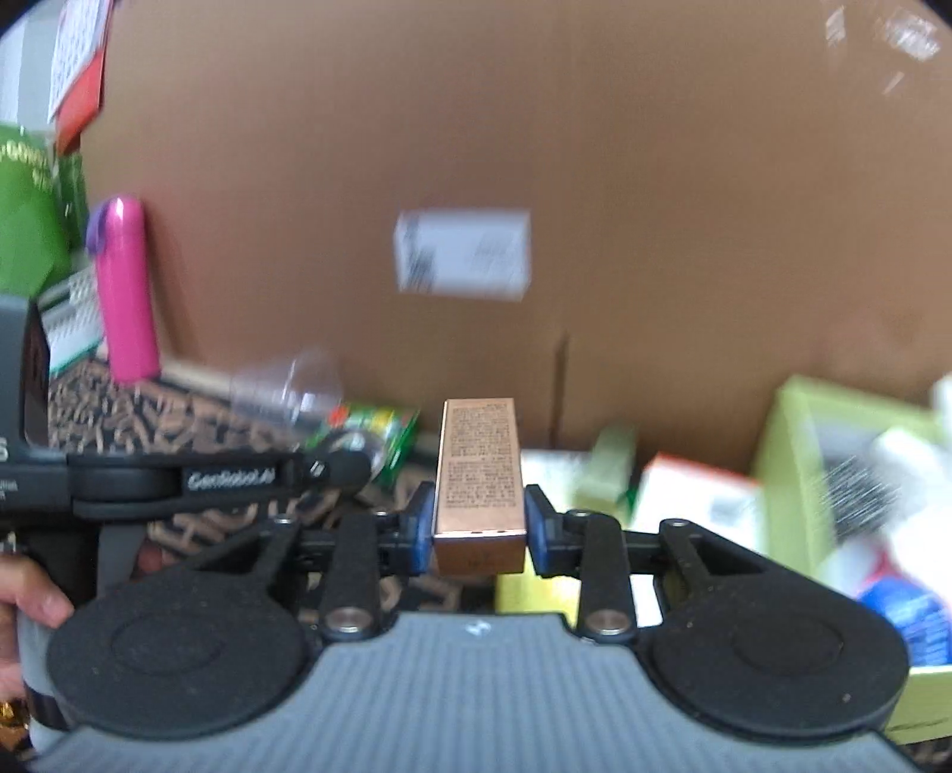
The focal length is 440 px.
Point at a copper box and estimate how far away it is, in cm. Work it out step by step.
Pixel: (481, 476)
Edge pixels: (436, 488), (523, 487)
Span in the image = sqrt((523 - 436)^2 + (488 - 487)^2) = 87 px
Actual span: about 2.5 cm
Depth = focal length * actual span / span in the image = 440 * 2.5 / 87 = 12.6 cm
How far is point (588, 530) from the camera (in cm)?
8.9
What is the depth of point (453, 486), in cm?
12.4
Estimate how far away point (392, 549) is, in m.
0.091
